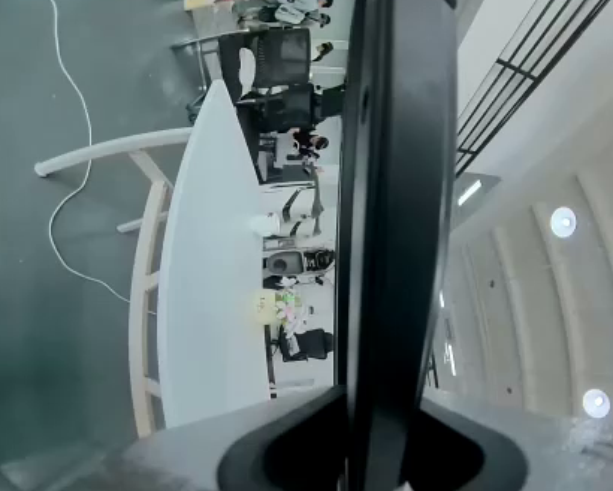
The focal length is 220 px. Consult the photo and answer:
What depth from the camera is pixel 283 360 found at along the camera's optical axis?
2.834m

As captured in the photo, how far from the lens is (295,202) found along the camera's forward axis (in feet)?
9.255

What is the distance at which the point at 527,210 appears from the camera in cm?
365.6

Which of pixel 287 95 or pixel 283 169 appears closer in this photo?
pixel 287 95

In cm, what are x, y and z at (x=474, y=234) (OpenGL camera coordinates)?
(451.1, 41.2, -506.3)

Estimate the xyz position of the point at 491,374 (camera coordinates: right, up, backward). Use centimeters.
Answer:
(470.6, -338.9, -403.9)

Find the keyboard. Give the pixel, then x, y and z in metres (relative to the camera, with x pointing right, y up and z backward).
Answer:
(390,180), at (0.021, 0.017, -0.055)

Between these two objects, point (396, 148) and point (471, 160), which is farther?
point (471, 160)

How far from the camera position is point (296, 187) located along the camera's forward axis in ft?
9.207

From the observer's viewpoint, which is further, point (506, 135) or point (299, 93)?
point (506, 135)

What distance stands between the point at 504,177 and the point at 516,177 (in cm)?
26.1

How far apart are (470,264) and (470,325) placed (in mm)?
1853

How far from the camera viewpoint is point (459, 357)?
5.343m

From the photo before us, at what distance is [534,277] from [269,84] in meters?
5.856

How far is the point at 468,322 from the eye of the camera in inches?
206.01

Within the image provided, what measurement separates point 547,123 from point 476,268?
432.1cm

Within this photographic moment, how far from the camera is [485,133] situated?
96.27 inches

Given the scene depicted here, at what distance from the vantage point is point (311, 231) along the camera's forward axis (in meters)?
3.594
